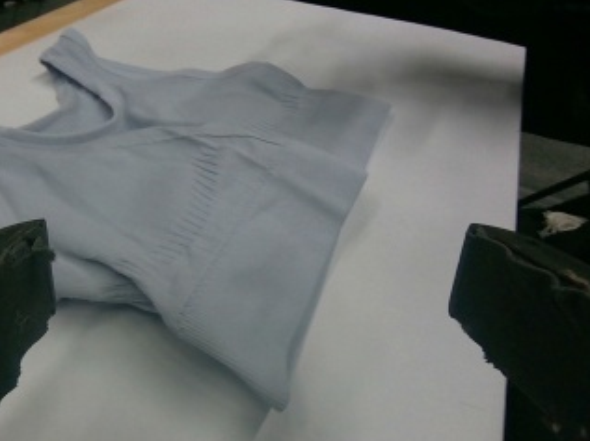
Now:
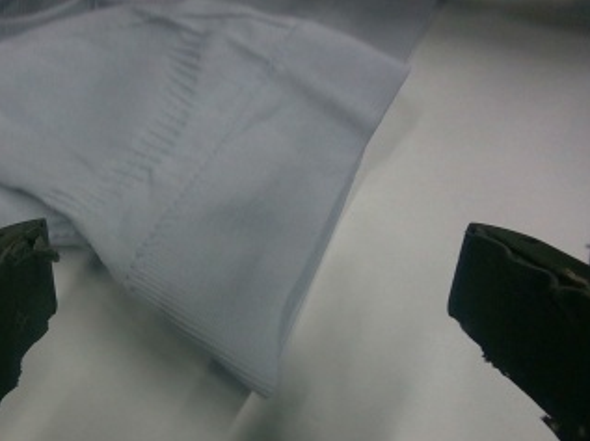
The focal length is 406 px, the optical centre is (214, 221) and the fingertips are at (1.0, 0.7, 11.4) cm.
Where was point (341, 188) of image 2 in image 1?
[324, 261]
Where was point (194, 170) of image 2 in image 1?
[218, 246]
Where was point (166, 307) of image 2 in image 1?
[207, 341]
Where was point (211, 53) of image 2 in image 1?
[224, 162]
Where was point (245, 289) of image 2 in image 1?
[261, 331]
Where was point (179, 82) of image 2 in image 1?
[202, 183]
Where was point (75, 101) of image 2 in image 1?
[124, 196]
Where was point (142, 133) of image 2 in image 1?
[177, 219]
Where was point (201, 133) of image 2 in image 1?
[221, 219]
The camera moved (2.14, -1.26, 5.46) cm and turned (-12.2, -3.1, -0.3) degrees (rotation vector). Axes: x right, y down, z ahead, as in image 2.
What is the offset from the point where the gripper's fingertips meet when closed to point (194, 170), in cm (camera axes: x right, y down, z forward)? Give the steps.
Same point in image 1: (218, 246)
Lens distortion: small
Without the rotation = (218, 246) rotated by (12.2, 3.1, 0.3) degrees = (240, 159)
Parallax in x = 240 - 194 = 46 px
Pixels from centre = 240 - 214 = 26 px
Depth = (focal length * move right - pixels from centre * move ahead) / parallax = (406 * 2.14 - 26 * 5.46) / 46 = (868.84 - 141.96) / 46 = 726.88 / 46 = 15.8 cm
Right of the camera = (x - centre x) * depth / focal length = (194 - 214) * 15.8 / 406 = -0.8 cm
Down from the camera = (y - centre y) * depth / focal length = (170 - 221) * 15.8 / 406 = -2.0 cm
Offset = (right, down, depth) - fingertips = (-0.8, -2.0, 15.8) - (1.0, 0.7, 11.4) = (-1.8, -2.7, 4.4) cm
Between the fingers? no
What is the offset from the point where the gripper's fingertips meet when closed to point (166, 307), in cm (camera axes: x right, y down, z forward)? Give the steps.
Same point in image 1: (207, 341)
Lens distortion: small
Without the rotation = (207, 341) rotated by (12.2, 3.1, 0.3) degrees = (229, 251)
Parallax in x = 229 - 166 = 63 px
Pixels from centre = 229 - 214 = 15 px
Depth = (focal length * move right - pixels from centre * move ahead) / parallax = (406 * 2.14 - 15 * 5.46) / 63 = (868.84 - 81.9) / 63 = 786.94 / 63 = 12.5 cm
Right of the camera = (x - centre x) * depth / focal length = (166 - 214) * 12.5 / 406 = -1.5 cm
Down from the camera = (y - centre y) * depth / focal length = (307 - 221) * 12.5 / 406 = 2.6 cm
Offset = (right, down, depth) - fingertips = (-1.5, 2.6, 12.5) - (1.0, 0.7, 11.4) = (-2.5, 1.9, 1.1) cm
Between the fingers? no
